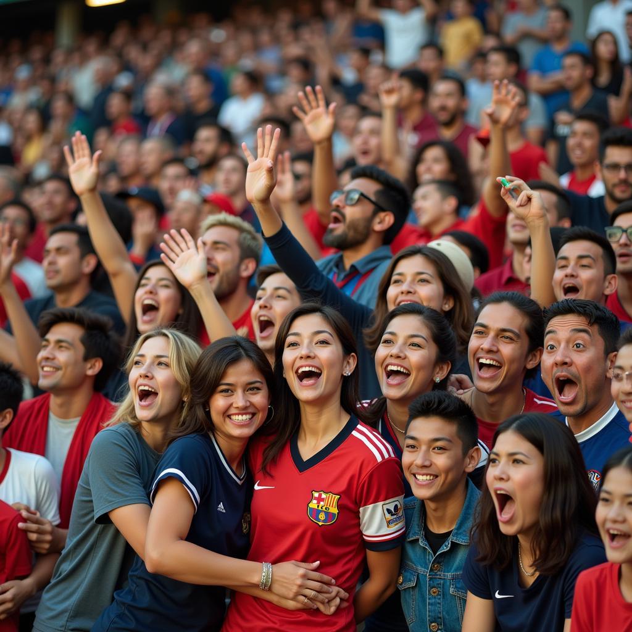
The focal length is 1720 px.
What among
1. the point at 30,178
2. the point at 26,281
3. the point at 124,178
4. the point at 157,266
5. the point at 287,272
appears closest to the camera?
the point at 287,272

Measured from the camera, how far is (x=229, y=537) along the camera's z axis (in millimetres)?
7325

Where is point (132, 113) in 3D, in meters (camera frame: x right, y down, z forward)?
(-2.65, -2.92, 24.86)

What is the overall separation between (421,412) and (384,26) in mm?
18540

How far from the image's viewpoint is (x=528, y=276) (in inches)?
412

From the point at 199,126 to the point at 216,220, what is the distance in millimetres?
9515

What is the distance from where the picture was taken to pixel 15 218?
14.9m

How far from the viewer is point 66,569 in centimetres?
786

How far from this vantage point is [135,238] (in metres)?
14.7

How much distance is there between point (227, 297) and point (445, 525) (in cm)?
426

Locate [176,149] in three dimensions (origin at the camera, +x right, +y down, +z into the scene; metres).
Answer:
(-1.72, -2.06, 21.25)

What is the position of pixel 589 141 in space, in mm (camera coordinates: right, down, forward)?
(2150, -1373, 13547)

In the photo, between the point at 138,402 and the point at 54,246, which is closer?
the point at 138,402

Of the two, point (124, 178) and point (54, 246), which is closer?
point (54, 246)

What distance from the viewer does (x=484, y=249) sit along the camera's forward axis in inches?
451

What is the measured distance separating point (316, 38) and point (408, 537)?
1805 cm

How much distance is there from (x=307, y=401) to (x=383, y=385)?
1.83 ft

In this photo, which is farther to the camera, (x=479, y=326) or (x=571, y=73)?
(x=571, y=73)

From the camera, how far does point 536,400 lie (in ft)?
26.7

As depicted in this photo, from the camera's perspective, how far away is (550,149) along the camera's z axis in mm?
17591

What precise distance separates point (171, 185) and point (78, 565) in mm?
9039

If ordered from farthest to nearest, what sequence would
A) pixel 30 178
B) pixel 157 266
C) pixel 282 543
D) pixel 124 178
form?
pixel 30 178 > pixel 124 178 > pixel 157 266 > pixel 282 543

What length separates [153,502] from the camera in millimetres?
7191
